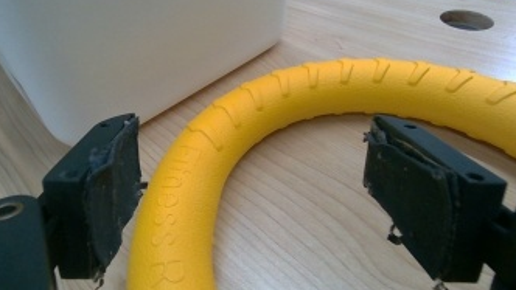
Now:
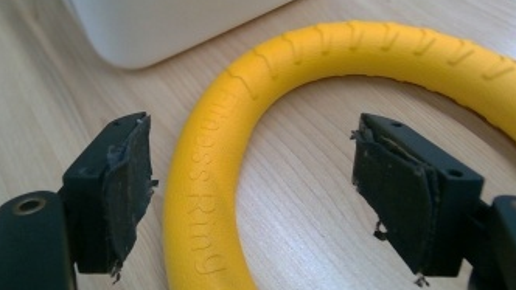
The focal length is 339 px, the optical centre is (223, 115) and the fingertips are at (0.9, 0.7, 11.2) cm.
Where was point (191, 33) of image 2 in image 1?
[150, 101]
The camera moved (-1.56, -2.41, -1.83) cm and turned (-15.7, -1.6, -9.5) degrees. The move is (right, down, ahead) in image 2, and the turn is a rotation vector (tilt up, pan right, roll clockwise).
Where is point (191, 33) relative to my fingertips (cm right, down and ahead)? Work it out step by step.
Match in image 1: (150, 101)
Lens distortion: small
Without the rotation = (150, 101) rotated by (15.7, 1.6, 9.5) degrees = (168, -7)
Shift in y = -7 - 33 = -40 px
Pixels from centre = -7 - 115 = -122 px
Depth = (focal length * move down - pixels from centre * move ahead) / shift = (339 * (-2.41) - (-122) * (-1.83)) / (-40) = (-816.99 - 223.26) / (-40) = -1040.25 / (-40) = 26.0 cm
Right of the camera = (x - centre x) * depth / focal length = (191 - 223) * 26.0 / 339 = -2.5 cm
Down from the camera = (y - centre y) * depth / focal length = (33 - 115) * 26.0 / 339 = -6.3 cm
From the fingertips = (right, down, depth) - fingertips = (-2.5, -6.3, 26.0) - (0.9, 0.7, 11.2) = (-3.4, -7.0, 14.8) cm
Between the fingers? no
